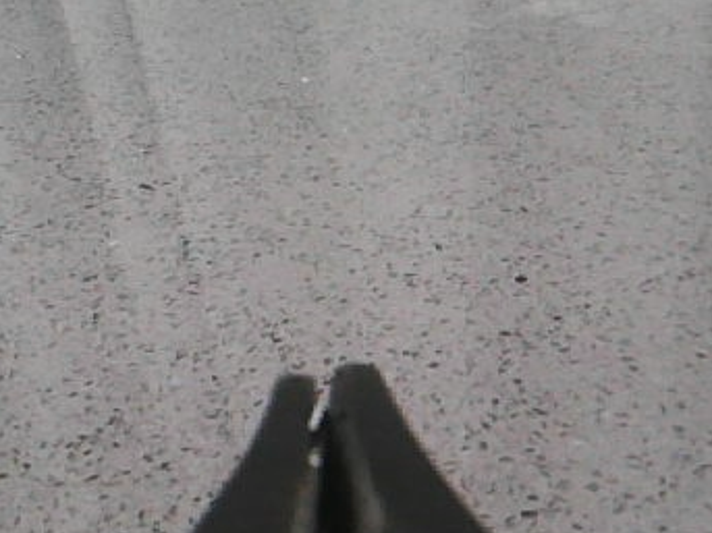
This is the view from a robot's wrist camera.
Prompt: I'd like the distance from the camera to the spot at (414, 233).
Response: 30.1 centimeters.

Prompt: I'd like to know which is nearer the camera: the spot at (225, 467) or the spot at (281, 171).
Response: The spot at (225, 467).

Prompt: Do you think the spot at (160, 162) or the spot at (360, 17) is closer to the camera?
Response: The spot at (160, 162).

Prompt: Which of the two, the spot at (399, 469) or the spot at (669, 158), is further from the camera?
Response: The spot at (669, 158).

